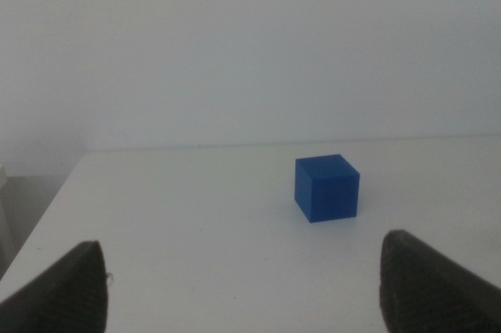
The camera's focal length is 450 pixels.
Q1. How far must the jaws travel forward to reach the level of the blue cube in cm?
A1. 30.6 cm

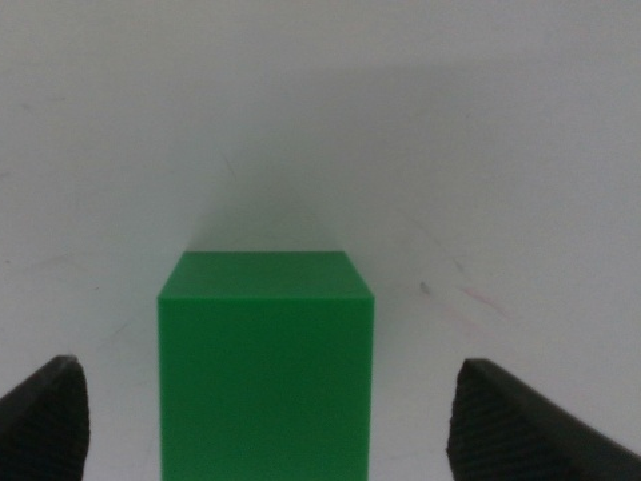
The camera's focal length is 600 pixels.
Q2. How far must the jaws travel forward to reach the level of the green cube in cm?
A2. 2.3 cm

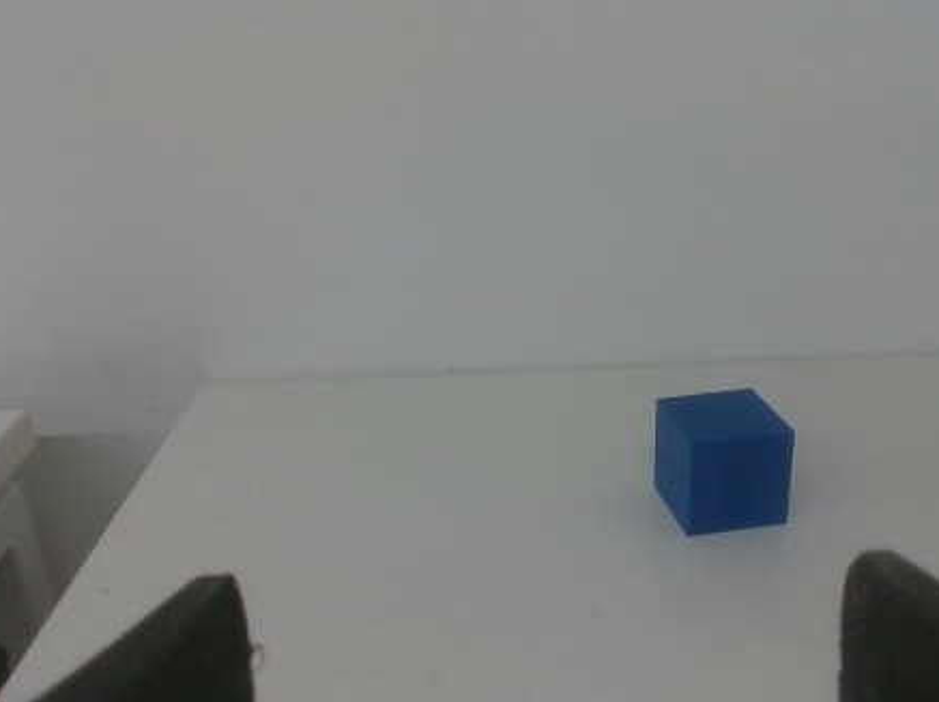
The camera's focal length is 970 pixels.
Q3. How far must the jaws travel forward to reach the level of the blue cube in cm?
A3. 30.7 cm

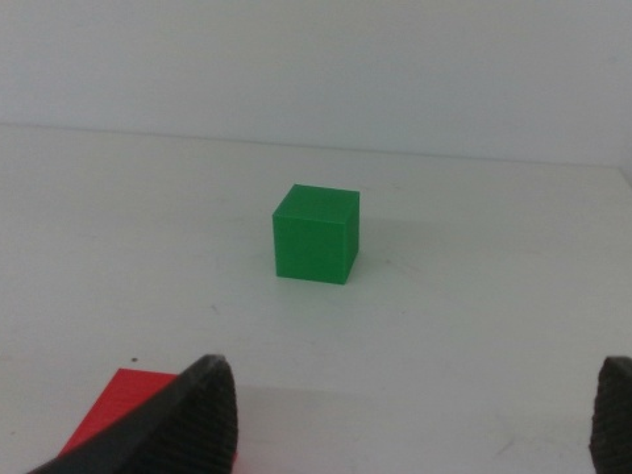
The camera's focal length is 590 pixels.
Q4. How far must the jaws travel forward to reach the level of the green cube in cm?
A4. 27.1 cm

